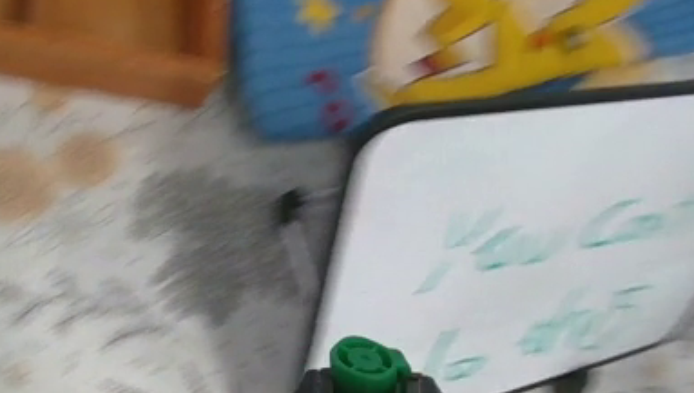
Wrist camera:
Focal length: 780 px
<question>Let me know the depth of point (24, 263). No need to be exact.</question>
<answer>40 centimetres</answer>
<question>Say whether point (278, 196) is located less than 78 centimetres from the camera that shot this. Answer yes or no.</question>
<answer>yes</answer>
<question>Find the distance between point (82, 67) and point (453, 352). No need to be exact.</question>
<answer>24 centimetres</answer>
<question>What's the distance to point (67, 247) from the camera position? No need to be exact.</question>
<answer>41 centimetres</answer>
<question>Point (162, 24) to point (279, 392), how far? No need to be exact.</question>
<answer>21 centimetres</answer>
